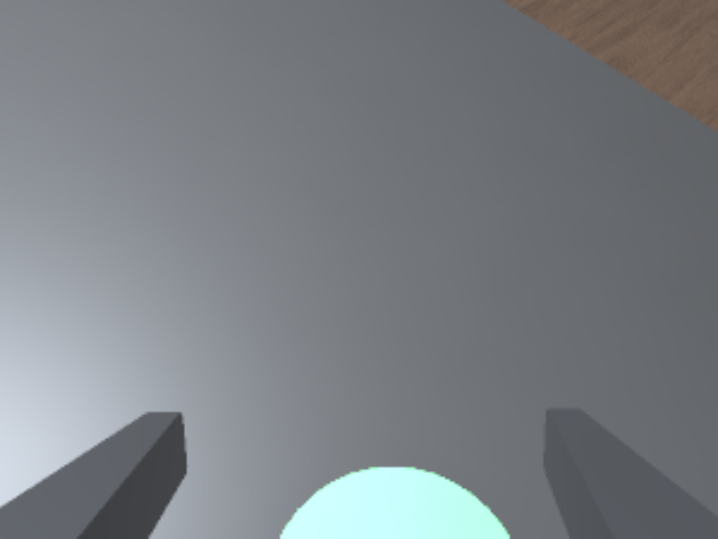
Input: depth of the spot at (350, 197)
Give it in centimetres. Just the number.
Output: 34
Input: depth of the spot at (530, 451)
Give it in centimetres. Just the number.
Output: 26
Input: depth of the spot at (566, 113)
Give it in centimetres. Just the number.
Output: 41
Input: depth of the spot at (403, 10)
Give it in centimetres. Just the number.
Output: 45
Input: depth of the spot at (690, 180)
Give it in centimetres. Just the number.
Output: 39
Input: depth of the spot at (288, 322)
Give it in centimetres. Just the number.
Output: 29
